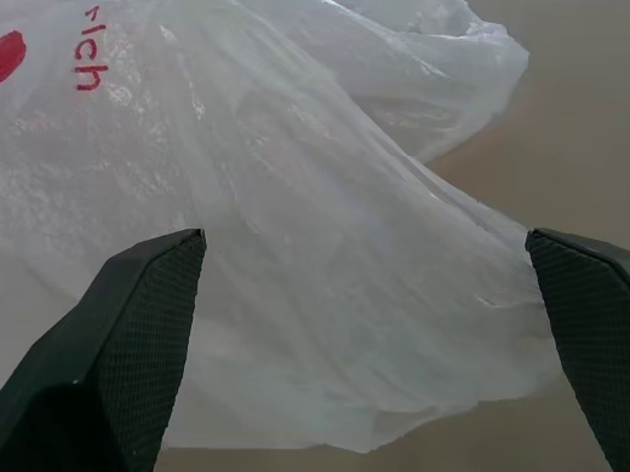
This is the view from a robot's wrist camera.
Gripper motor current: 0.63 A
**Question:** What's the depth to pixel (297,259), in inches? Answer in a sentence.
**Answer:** The depth of pixel (297,259) is 4.4 inches.

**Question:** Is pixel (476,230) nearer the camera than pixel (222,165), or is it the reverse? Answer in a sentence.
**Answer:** Between pixel (476,230) and pixel (222,165), the one that comes first in depth is pixel (476,230).

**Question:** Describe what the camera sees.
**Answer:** A crumpled, whitish plastic bag with some red printing in one corner fills most of the view. Two dark gripper fingers with textured inner faces reach in from the left and right sides. Behind them is a plain tan surface.

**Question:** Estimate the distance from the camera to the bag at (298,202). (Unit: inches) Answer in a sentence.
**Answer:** The depth of the bag at (298,202) is 4.4 inches.

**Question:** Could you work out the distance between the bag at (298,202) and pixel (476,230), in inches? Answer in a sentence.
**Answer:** The distance of the bag at (298,202) from pixel (476,230) is about 1.6 inches.

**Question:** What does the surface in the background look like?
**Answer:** It is a plain, smooth surface in a brownish-tan colour.

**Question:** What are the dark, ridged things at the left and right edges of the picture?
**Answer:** The gripper's fingers

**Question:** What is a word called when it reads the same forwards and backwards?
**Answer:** It is called a palindrome.

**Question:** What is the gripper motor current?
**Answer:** 0.63 A

